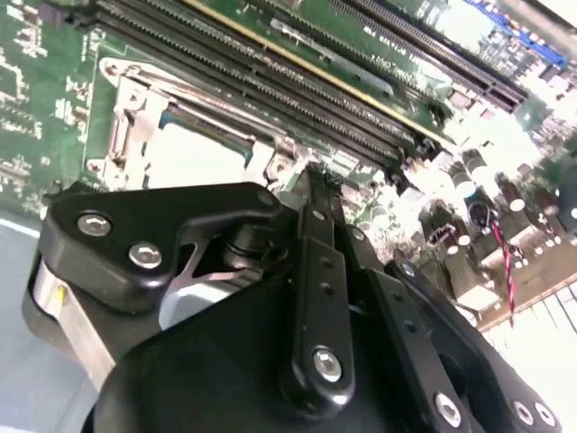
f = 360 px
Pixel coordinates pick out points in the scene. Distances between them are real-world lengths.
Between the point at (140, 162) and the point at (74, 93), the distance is 4.0 cm.
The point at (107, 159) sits 17.1 cm from the camera.
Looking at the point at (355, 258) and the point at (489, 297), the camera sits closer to the point at (355, 258).
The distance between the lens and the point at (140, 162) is 16.9 cm.
